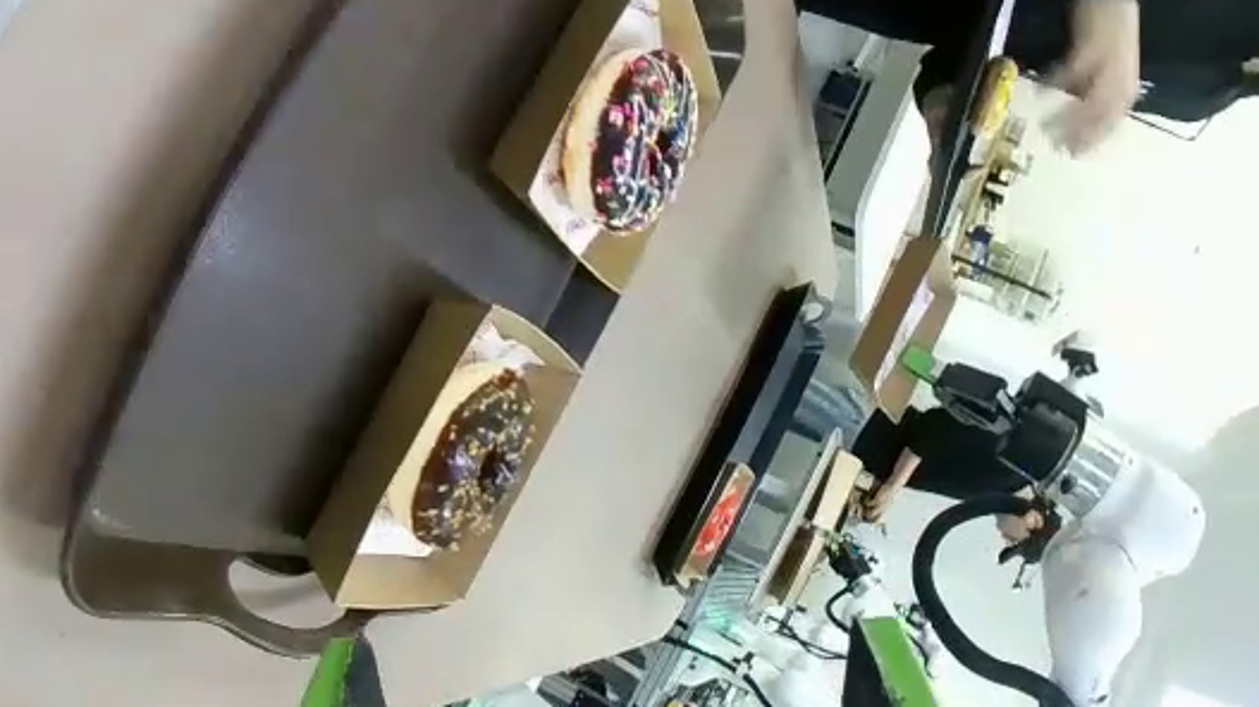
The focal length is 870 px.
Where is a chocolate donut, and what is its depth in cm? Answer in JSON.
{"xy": [631, 125], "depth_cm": 39.9}
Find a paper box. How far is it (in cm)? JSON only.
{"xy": [392, 423], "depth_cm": 34.6}
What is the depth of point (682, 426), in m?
0.815
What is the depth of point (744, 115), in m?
0.632
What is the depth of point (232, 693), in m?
0.348
